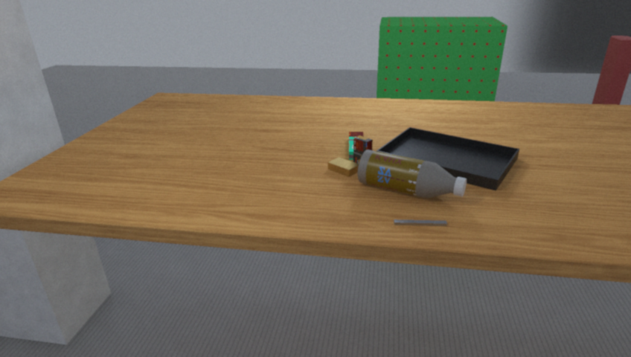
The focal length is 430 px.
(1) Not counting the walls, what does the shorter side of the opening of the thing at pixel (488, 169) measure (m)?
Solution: about 0.15 metres
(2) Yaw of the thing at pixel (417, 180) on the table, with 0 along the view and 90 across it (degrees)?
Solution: about 60 deg
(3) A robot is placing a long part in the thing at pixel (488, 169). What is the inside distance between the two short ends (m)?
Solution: about 0.23 metres
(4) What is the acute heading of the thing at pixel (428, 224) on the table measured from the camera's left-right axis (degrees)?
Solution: about 4 deg
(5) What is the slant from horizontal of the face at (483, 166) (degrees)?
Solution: about 0 deg
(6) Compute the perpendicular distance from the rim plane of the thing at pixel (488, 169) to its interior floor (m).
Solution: about 0.02 metres
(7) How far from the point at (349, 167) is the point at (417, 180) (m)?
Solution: about 0.15 metres
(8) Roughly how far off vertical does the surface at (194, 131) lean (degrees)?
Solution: about 90 deg
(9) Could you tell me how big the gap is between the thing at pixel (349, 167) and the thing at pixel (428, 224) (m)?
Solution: about 0.17 metres
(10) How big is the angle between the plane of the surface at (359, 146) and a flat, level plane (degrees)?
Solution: about 90 deg
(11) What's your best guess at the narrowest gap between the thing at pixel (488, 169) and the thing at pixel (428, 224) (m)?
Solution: about 0.14 metres
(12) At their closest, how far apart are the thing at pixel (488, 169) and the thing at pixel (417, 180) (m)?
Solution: about 0.05 metres
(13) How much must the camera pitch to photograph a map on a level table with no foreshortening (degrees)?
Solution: about 63 deg
